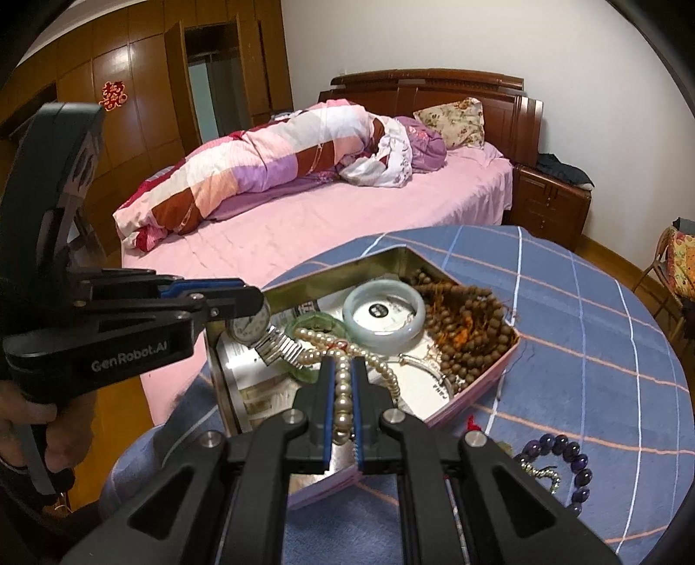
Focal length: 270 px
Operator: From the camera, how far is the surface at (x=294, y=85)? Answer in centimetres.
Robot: 237.8 centimetres.
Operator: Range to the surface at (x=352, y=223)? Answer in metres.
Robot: 0.695 metres.
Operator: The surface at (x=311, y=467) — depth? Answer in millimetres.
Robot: 66 millimetres.
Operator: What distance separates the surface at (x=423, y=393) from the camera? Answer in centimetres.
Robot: 18.0 centimetres.
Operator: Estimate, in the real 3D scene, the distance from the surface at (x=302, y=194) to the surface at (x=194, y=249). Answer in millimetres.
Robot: 428 millimetres.
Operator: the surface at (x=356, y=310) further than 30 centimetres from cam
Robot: No.
